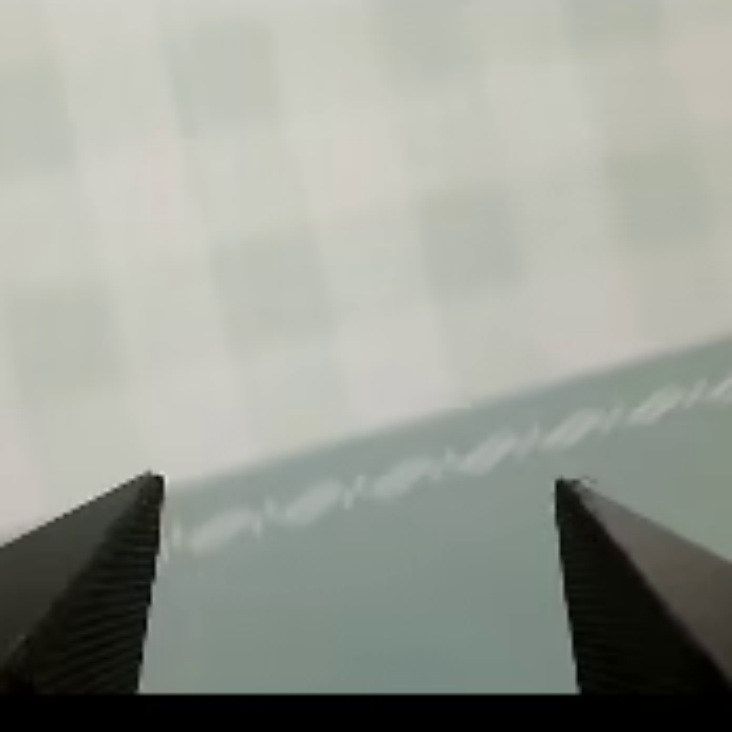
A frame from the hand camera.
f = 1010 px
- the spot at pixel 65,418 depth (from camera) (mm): 365
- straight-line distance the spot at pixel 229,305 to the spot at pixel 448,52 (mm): 129
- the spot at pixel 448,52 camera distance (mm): 389
